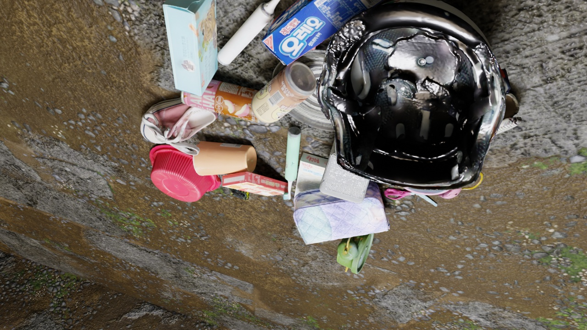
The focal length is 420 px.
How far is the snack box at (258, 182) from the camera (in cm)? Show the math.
Edge pixels: (222, 176), (287, 190)
Actual size across the line of sight ≈ 14.9 cm
Size in pixels = √((287 − 222)² + (190 − 176)²) = 66 px
Distance = focal length × actual size / size in pixels = 420 × 14.9 / 66 = 94.8 cm
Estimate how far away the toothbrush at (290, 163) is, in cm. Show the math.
Edge pixels: (294, 126), (289, 199)
Actual size across the line of sight ≈ 15.6 cm
Size in pixels = √((294 − 289)² + (199 − 126)²) = 73 px
Distance = focal length × actual size / size in pixels = 420 × 15.6 / 73 = 89.8 cm
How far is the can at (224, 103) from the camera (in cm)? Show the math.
Edge pixels: (181, 100), (257, 119)
Actual size across the line of sight ≈ 14.2 cm
Size in pixels = √((257 − 181)² + (119 − 100)²) = 78 px
Distance = focal length × actual size / size in pixels = 420 × 14.2 / 78 = 76.5 cm
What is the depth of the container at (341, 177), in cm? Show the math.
Edge pixels: (335, 143), (320, 191)
Actual size across the line of sight ≈ 9.5 cm
Size in pixels = √((335 − 320)² + (191 − 143)²) = 50 px
Distance = focal length × actual size / size in pixels = 420 × 9.5 / 50 = 79.8 cm
